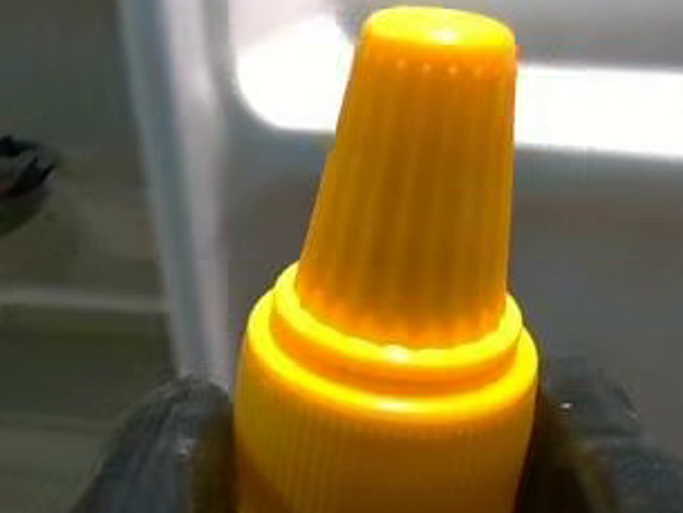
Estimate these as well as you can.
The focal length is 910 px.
From the lens, the point at (247, 238) is about 20.9 centimetres away.
The vector from the point at (247, 238) to the sauce bottle @ (379, 415) has a length of 14.1 centimetres.
The camera sees the sauce bottle @ (379, 415) at a depth of 7.2 centimetres.
Out of the point at (234, 160) and the point at (480, 292), the one further from the camera is the point at (234, 160).
The range from the camera to the point at (343, 379) is 7.3 centimetres.
The distance from the camera to the point at (245, 124) is 19.6 centimetres.
The Euclidean distance from the point at (245, 124) to the point at (218, 1) measures 2.5 centimetres.
From the look of it, the point at (234, 276) is 21.3 centimetres from the camera.
